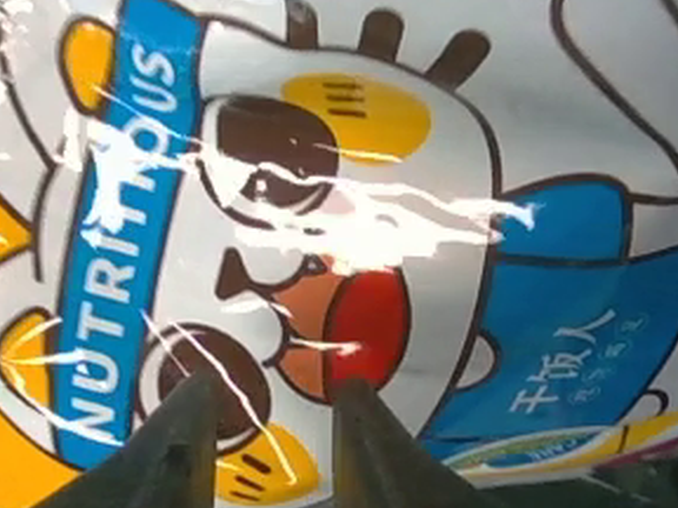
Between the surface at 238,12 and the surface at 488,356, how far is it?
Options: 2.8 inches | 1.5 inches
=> 2.8 inches
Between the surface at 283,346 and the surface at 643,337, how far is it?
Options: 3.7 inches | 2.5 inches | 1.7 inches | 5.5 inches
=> 2.5 inches
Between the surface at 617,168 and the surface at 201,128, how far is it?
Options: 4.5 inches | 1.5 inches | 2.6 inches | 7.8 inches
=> 2.6 inches
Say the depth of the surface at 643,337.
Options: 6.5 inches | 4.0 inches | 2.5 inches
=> 6.5 inches
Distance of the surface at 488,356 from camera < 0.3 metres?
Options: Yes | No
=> Yes
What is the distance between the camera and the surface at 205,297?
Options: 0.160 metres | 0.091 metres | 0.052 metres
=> 0.160 metres
